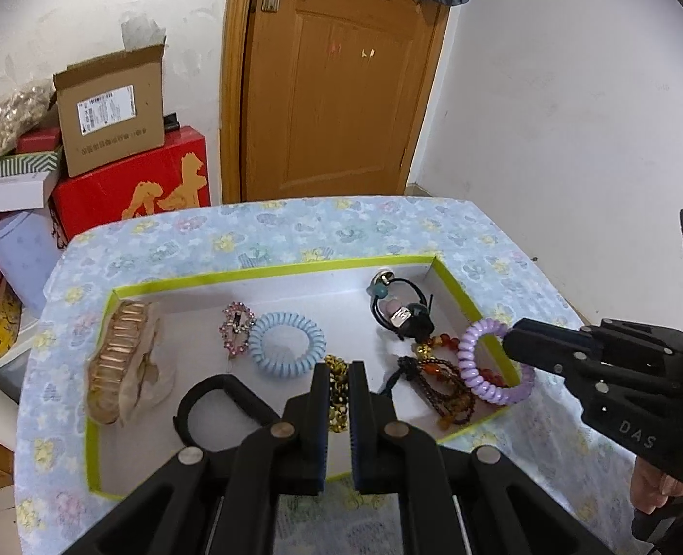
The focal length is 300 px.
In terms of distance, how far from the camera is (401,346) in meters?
0.223

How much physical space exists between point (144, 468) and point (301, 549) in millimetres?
103

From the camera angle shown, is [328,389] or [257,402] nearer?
[328,389]

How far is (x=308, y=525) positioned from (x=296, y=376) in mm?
99

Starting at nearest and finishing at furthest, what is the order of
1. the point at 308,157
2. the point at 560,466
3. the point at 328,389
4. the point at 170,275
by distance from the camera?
the point at 328,389
the point at 560,466
the point at 170,275
the point at 308,157

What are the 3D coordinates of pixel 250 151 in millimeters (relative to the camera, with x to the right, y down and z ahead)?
(-278, -391, 833)

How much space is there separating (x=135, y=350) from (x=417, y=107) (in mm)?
1366

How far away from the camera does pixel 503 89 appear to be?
2.968 feet

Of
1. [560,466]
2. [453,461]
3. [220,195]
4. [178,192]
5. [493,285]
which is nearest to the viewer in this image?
[453,461]

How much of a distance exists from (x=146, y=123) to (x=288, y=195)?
1.980 feet

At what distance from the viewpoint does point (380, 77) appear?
36.46 inches

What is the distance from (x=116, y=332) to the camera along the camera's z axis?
14.0 cm

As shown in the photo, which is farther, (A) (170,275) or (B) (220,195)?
(B) (220,195)

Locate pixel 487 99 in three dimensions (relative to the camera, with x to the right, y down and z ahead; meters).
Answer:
(0.616, -0.757, 0.987)

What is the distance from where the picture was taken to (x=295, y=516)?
12.4 cm

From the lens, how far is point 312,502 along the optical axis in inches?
5.19

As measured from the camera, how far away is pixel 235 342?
0.192 meters

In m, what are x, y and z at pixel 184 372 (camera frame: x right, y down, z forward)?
(-0.108, 0.064, 0.177)

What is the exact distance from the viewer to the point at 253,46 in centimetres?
60.5

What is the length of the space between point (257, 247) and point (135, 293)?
5.12 inches

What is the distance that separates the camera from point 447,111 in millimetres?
1177

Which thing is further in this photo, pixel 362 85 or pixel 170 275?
pixel 362 85

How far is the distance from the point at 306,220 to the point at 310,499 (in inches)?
10.88
